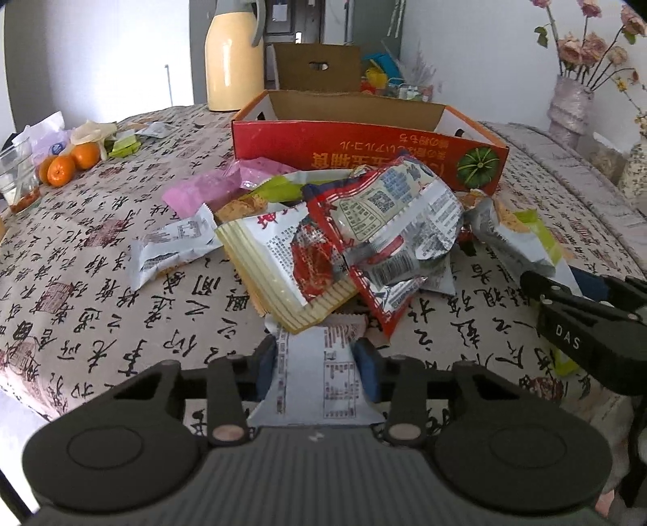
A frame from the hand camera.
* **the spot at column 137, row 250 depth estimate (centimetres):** 21.4
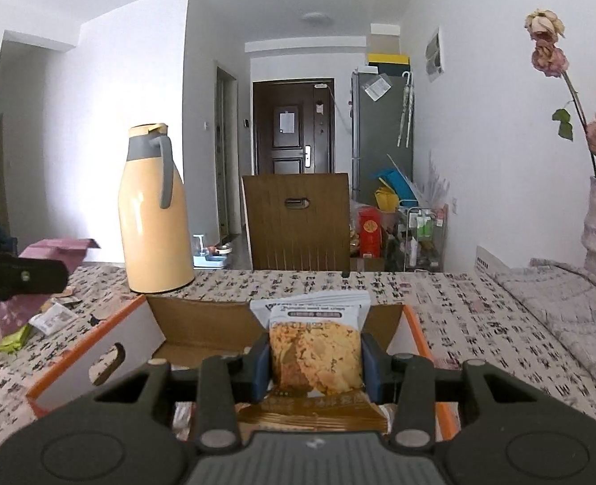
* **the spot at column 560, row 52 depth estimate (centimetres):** 36.5
